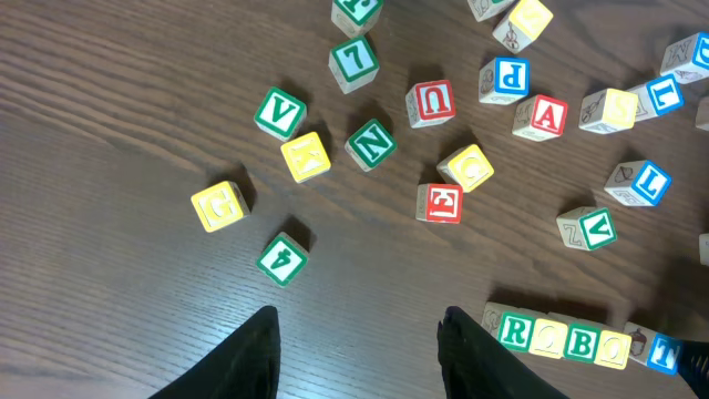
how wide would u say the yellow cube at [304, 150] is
0.029 m

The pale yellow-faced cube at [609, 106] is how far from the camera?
0.306 m

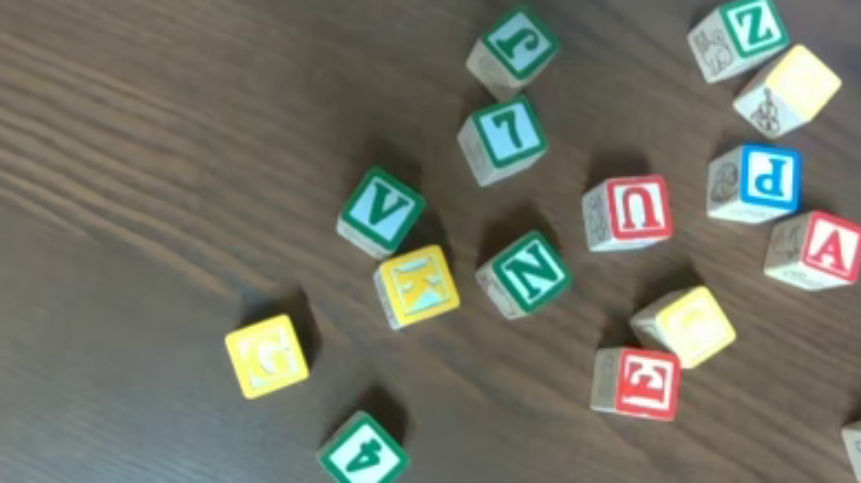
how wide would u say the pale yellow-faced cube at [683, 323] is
0.034 m

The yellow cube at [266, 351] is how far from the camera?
0.318 m

